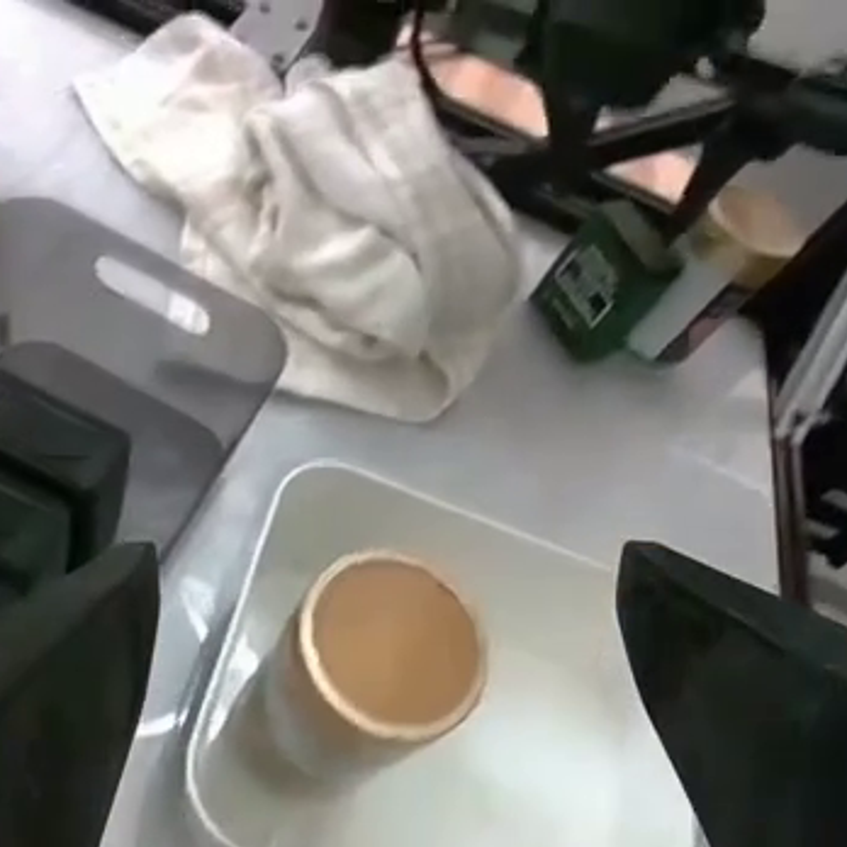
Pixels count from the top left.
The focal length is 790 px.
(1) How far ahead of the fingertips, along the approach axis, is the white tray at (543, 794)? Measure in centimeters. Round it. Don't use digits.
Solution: Seventeen centimetres.
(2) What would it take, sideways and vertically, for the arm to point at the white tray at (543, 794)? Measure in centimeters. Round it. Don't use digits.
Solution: Right eight centimetres, then down twenty centimetres.
